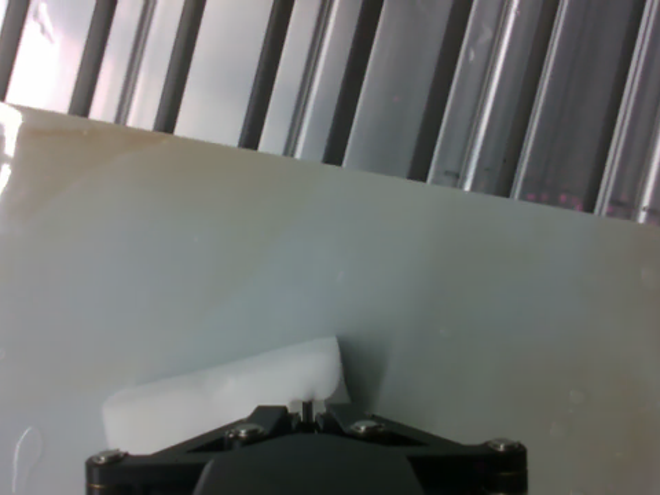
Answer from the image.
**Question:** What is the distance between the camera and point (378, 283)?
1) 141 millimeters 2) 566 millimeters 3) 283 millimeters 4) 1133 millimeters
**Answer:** 3) 283 millimeters

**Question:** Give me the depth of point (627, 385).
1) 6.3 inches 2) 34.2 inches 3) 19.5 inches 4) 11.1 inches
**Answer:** 4) 11.1 inches

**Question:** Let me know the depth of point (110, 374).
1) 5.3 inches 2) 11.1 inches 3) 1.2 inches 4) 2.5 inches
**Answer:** 2) 11.1 inches

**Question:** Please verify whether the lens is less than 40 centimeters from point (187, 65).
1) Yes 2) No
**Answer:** 1) Yes

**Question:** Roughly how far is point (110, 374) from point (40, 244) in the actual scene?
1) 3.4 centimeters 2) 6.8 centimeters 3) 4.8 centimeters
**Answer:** 2) 6.8 centimeters

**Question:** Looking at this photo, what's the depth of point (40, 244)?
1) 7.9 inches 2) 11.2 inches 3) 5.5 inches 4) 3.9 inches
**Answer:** 2) 11.2 inches

